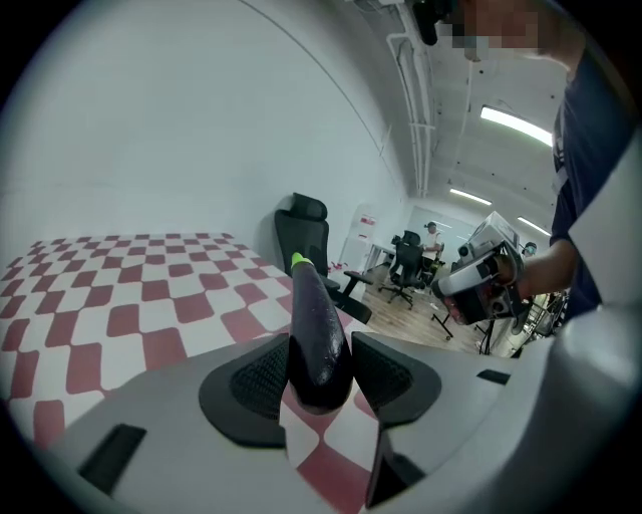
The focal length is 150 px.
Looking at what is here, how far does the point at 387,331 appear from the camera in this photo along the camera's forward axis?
4.987 feet

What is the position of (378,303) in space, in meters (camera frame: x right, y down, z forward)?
(0.877, 0.695, 2.120)

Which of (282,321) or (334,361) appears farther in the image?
(282,321)

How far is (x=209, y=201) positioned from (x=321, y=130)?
966mm

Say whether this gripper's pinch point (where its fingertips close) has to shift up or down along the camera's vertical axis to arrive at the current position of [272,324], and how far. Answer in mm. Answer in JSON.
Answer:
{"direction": "down", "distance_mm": 82}

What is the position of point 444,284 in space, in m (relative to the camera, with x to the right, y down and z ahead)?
(0.153, 0.034, 0.153)

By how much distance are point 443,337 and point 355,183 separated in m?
2.326

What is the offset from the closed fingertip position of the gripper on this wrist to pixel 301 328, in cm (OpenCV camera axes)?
(-2.2, 0.0, -0.3)

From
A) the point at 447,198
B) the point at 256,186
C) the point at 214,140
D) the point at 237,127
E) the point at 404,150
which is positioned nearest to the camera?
the point at 214,140

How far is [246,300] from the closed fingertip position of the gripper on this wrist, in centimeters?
28.2

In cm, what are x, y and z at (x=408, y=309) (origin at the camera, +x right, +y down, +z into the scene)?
(142.6, 84.5, 215.5)

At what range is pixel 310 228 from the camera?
3.700ft

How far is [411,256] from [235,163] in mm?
2257

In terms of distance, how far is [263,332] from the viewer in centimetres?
25.4

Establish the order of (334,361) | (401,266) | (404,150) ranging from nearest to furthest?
(334,361)
(401,266)
(404,150)

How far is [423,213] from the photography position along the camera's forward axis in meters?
4.250

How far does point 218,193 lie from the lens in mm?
652

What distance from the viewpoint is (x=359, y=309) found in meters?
1.012

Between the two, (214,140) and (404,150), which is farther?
(404,150)

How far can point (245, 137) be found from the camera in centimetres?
62.4

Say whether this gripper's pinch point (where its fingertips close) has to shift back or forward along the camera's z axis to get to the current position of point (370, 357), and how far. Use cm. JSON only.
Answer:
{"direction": "back", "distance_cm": 2.8}

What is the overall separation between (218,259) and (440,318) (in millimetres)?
3084

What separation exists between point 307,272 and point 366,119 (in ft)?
6.663

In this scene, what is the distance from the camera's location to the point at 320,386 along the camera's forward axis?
3.27 inches

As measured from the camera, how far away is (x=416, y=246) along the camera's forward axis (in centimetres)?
193.0

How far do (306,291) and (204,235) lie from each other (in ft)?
2.527

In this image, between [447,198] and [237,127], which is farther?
[447,198]
